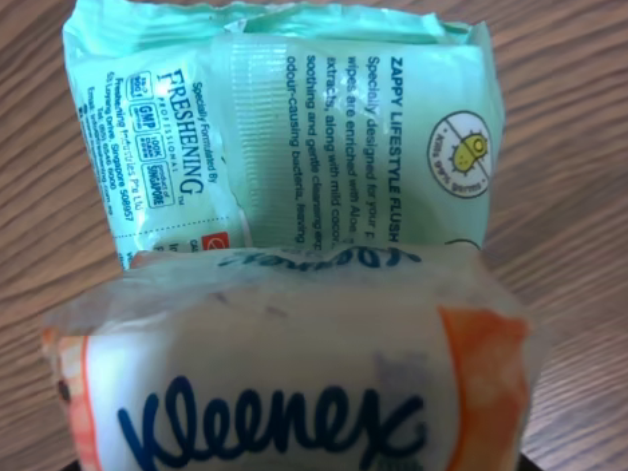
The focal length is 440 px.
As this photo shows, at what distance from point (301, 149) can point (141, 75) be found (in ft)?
0.091

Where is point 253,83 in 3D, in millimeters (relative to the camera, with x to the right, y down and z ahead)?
(-9, -22, 63)

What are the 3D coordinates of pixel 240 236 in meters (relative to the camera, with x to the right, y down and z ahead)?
(-0.012, 0.000, 0.072)

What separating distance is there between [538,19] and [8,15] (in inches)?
8.71

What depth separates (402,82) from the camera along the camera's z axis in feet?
0.215

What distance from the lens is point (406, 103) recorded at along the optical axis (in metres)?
0.066

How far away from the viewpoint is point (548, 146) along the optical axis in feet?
0.594

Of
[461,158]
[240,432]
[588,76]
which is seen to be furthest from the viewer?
[588,76]

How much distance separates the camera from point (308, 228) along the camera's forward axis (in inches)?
2.79

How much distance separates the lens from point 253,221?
0.233 ft

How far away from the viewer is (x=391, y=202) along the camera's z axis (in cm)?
6.9

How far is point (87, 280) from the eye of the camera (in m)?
0.196

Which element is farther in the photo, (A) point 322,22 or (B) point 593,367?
(B) point 593,367

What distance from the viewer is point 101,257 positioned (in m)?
0.194

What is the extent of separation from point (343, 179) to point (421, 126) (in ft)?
0.047

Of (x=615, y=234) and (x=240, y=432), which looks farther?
(x=615, y=234)

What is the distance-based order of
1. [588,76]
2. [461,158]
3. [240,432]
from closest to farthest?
[240,432], [461,158], [588,76]

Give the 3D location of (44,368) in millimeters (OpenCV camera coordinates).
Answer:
(-130, 64, 203)

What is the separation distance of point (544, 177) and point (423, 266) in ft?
0.482

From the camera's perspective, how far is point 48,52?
0.182 metres

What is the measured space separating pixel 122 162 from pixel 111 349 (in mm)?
33

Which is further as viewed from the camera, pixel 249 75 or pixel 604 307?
pixel 604 307
